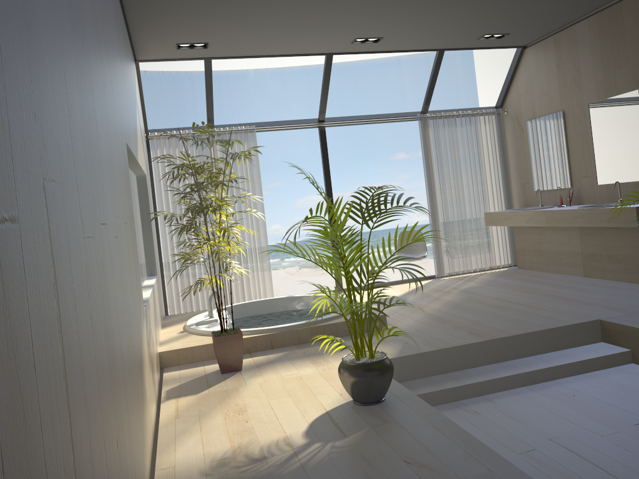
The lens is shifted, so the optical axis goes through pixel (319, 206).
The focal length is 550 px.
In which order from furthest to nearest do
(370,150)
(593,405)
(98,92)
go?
(370,150), (593,405), (98,92)

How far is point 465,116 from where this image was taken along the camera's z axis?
280 inches

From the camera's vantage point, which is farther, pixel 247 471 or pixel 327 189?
pixel 327 189

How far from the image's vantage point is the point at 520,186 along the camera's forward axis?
23.4 ft

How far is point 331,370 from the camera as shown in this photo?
3606 millimetres

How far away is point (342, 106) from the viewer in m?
17.3

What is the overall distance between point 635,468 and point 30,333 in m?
2.69

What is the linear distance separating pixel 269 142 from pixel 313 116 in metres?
1.61

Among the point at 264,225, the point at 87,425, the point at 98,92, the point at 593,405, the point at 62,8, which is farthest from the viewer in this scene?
the point at 264,225

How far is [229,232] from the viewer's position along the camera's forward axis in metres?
3.65

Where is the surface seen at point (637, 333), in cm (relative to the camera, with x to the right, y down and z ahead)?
(219, 88, 381)

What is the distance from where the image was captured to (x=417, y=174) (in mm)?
17262

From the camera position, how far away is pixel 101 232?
172cm

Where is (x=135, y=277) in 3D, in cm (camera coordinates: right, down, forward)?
(-93, 36, 281)

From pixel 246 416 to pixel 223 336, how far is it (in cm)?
90

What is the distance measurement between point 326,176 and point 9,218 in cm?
601

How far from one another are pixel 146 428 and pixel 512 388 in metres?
2.35

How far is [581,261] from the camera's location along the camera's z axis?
6.02 m

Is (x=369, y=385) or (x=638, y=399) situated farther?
(x=638, y=399)

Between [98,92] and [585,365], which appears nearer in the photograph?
[98,92]

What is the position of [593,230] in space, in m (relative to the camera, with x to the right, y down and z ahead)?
(2.87, 0.25, 5.80)

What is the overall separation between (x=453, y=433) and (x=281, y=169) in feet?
48.7

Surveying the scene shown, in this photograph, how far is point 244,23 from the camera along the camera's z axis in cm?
487
